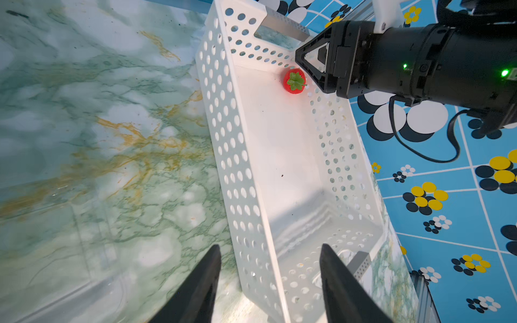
Query: What's the actual width across the strawberry (meters)?
Result: 0.039
Query: In three-dimensional space, how far apart are the strawberry near (293, 82) and the white basket near (289, 153) (meters)?
Result: 0.112
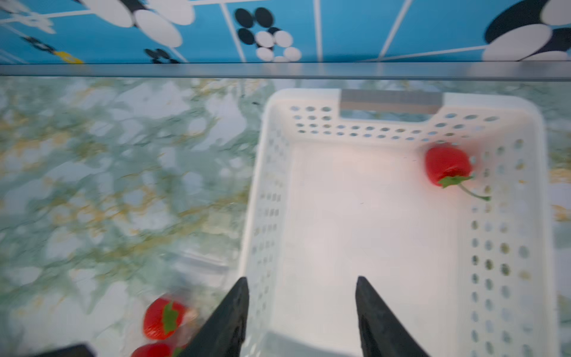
Query: What's the actual width across the red strawberry near (165, 311) (meters)?
Result: 0.039
Query: In three-dimensional space, how far apart are the white basket near (349, 213) and the red strawberry near (165, 311) (meters)?
Result: 0.234
